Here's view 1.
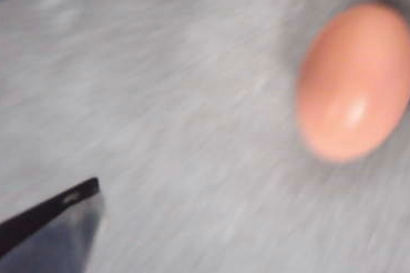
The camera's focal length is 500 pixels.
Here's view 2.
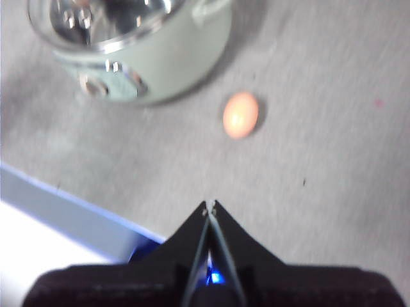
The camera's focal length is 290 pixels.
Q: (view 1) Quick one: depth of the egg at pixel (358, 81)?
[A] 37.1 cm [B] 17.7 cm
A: [B] 17.7 cm
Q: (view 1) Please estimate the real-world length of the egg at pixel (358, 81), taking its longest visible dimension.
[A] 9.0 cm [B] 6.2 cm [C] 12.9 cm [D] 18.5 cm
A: [B] 6.2 cm
